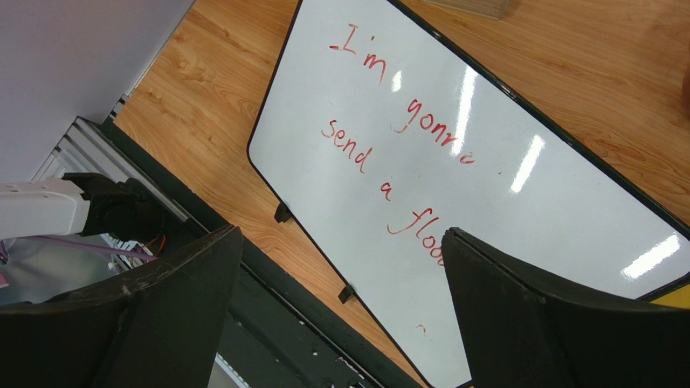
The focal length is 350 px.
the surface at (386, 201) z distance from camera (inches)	14.8
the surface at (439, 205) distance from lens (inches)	13.2
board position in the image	(454, 162)
